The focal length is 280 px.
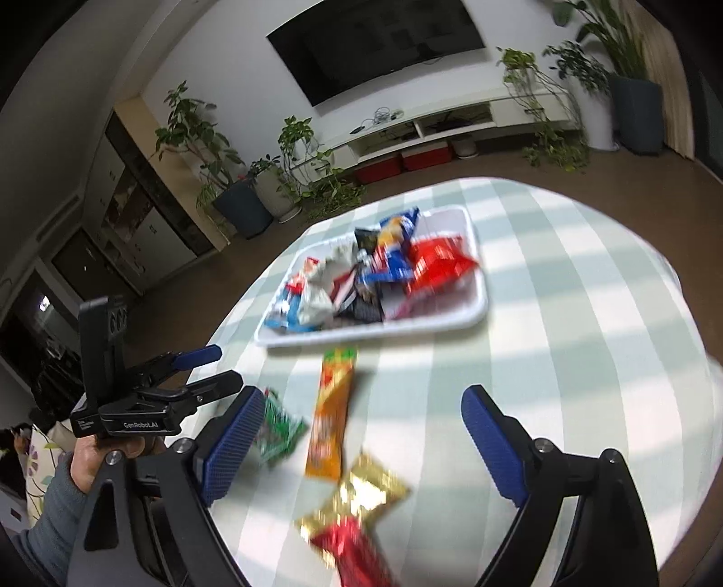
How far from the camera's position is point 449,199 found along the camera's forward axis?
40.8 cm

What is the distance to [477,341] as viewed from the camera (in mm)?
226

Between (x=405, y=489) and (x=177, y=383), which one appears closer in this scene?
(x=405, y=489)

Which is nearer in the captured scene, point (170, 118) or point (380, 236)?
point (380, 236)

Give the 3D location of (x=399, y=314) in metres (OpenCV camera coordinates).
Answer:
(0.036, 0.002, 0.266)

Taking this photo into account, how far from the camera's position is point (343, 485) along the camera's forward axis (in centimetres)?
18.1

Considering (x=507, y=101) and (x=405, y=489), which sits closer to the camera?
(x=405, y=489)

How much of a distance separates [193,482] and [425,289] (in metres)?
0.23

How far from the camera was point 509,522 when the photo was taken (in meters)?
0.12

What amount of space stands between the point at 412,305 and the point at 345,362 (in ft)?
0.28

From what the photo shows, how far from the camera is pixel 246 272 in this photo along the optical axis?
6.373 feet

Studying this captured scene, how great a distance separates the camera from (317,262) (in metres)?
0.34

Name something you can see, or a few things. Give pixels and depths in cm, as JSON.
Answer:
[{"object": "gold-red packet", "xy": [356, 505], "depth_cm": 16.3}, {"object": "orange packet", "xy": [332, 415], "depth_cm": 21.9}]

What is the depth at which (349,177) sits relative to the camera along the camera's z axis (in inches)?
76.36

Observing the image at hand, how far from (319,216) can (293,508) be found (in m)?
1.99

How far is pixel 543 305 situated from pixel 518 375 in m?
0.07

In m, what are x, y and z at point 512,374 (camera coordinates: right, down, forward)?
(0.117, 0.048, 0.191)

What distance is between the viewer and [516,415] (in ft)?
0.55
